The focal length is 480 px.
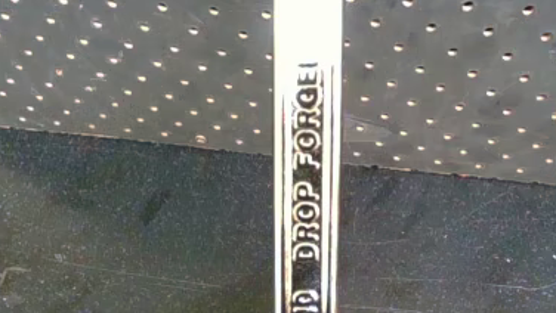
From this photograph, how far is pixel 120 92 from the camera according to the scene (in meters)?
0.304

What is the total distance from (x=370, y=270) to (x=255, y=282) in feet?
0.232

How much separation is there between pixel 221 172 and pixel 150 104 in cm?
6.4

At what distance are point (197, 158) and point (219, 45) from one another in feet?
0.335

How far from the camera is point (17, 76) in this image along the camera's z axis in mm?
309

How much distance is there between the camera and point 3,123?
1.169 feet

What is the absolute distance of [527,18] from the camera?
213 mm

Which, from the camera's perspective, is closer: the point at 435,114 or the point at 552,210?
the point at 435,114

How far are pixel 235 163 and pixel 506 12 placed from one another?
7.49 inches

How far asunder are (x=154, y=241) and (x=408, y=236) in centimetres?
16.2

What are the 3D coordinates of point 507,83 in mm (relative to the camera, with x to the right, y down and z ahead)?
(119, -38, 245)

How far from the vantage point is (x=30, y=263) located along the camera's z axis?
30.5 cm

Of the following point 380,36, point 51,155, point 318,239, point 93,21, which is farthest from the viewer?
point 51,155

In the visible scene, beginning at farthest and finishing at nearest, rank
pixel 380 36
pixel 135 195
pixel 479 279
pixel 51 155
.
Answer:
pixel 51 155
pixel 135 195
pixel 479 279
pixel 380 36

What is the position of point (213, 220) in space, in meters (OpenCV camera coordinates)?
(-0.042, 0.042, 0.312)

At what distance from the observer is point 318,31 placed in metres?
0.071

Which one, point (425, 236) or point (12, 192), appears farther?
point (12, 192)

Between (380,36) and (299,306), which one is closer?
(299,306)

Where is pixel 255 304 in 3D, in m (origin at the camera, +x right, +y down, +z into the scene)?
(-0.013, 0.089, 0.282)

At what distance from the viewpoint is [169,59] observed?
274mm

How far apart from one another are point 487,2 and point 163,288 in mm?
234

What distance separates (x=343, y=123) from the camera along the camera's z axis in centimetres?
29.3

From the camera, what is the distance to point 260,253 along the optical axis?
29.8 centimetres
